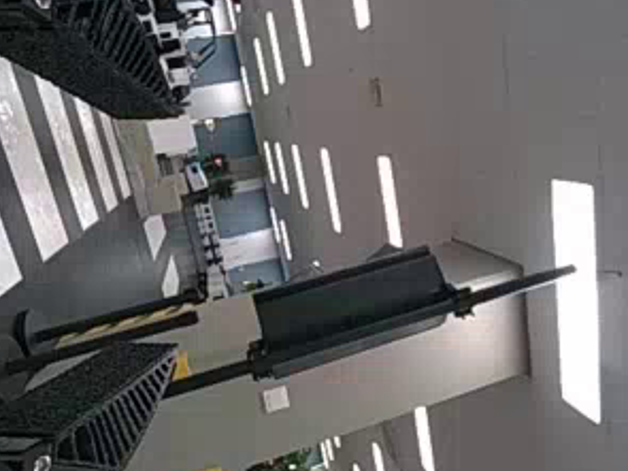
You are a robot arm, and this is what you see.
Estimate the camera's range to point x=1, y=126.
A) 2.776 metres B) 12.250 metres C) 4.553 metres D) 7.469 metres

A)

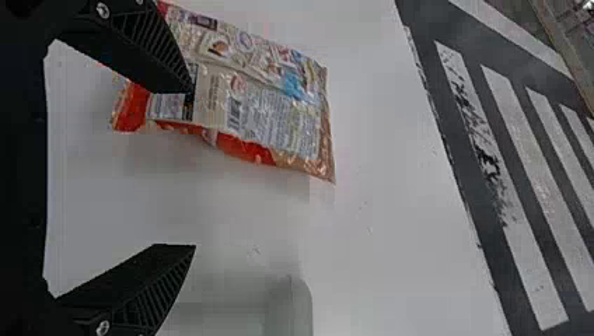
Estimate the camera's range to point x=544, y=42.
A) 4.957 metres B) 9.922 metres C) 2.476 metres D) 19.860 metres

A)

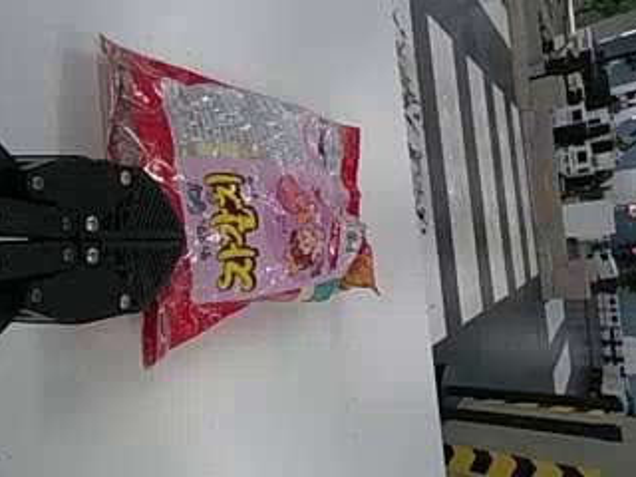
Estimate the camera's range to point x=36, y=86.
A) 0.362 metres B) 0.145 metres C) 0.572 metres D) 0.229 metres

D)

